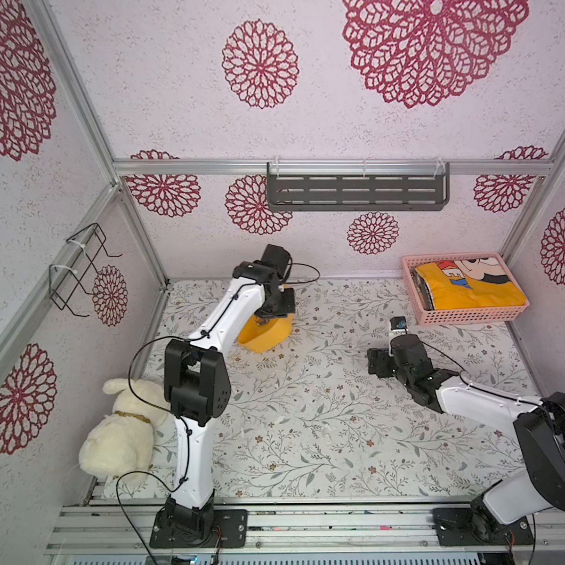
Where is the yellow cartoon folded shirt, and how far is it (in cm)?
(465, 284), 112.0 cm
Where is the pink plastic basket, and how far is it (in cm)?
(424, 316), 107.0 cm
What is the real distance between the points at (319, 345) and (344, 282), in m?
0.29
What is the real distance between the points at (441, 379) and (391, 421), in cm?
29.7
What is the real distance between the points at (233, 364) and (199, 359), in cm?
45.5
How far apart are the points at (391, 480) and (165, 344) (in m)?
0.75
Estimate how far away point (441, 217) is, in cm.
111.4
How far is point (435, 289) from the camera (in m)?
1.10
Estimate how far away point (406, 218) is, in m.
1.11
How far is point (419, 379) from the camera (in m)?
0.71
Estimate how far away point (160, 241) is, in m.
1.16
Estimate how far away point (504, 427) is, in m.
0.53
